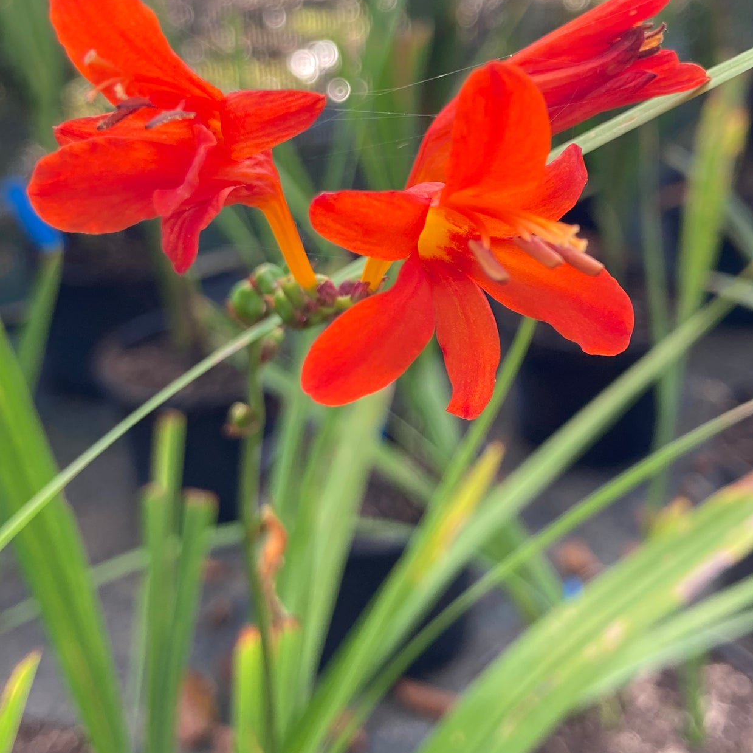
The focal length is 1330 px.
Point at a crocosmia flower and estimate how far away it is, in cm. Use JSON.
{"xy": [467, 253], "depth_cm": 24.5}
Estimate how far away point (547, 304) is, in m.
0.244
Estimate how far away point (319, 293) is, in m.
0.265
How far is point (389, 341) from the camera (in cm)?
23.6
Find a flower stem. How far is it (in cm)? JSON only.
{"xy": [256, 583], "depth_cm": 29.3}
